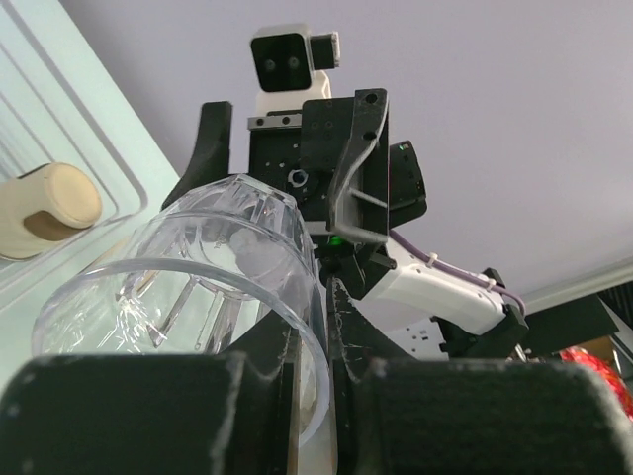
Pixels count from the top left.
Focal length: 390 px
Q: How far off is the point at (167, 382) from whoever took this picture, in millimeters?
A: Approximately 33 millimeters
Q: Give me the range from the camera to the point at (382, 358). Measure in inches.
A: Approximately 3.0 inches
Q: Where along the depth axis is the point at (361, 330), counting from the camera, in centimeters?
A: Approximately 9.3 centimeters
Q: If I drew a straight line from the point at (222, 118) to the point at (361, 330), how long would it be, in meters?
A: Approximately 0.218 meters
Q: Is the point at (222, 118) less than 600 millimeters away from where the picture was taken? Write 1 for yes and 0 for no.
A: 1
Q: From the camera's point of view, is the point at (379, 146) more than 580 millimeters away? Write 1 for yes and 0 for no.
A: 0
